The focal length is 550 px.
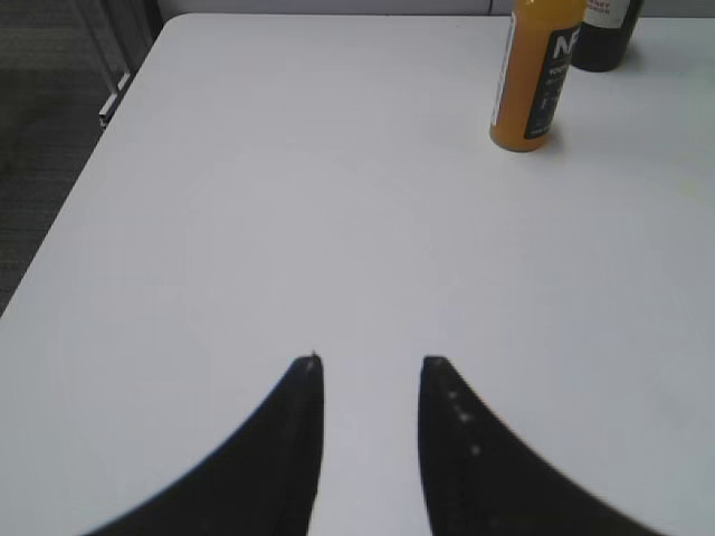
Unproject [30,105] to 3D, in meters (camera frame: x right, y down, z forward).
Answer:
(-0.982, -0.437, 1.647)

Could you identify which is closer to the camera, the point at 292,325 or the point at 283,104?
the point at 292,325

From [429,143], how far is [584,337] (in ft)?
0.694

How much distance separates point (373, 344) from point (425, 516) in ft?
0.343

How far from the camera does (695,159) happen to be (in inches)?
17.36

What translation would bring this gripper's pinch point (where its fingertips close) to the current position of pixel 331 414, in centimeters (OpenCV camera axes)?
(-1.9, 6.3, 20.2)

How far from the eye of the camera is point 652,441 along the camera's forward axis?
30.2 centimetres

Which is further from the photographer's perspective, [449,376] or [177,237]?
[177,237]

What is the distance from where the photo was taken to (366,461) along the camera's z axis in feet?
0.999

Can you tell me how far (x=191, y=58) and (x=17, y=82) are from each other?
1493 mm

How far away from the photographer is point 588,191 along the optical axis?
0.425 meters

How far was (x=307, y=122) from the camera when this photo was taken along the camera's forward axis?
50.3cm

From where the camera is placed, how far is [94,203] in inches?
17.68

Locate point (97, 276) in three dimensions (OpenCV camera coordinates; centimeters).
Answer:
(-19.0, 1.7, 40.0)

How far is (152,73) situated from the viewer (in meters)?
0.571

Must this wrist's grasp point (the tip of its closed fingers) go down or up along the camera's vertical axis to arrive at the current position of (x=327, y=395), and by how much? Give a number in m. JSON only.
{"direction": "down", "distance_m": 0.054}

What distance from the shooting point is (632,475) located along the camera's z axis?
0.292m

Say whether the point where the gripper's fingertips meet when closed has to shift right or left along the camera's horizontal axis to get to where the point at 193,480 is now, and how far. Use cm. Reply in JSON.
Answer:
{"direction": "left", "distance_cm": 2.4}

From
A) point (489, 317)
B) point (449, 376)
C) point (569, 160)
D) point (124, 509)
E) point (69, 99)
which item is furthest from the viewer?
point (69, 99)

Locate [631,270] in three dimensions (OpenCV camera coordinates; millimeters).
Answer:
(184, 13, 375)

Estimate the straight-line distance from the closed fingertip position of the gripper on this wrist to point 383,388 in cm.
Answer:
21.7

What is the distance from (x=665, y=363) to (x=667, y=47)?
1.183 feet

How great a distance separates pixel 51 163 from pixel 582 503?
1.664 m

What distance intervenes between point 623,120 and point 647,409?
10.53 inches

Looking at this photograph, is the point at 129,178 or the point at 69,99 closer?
the point at 129,178

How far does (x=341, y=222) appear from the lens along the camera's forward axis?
42.0 centimetres

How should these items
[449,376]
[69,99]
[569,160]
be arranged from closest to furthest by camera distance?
[449,376], [569,160], [69,99]
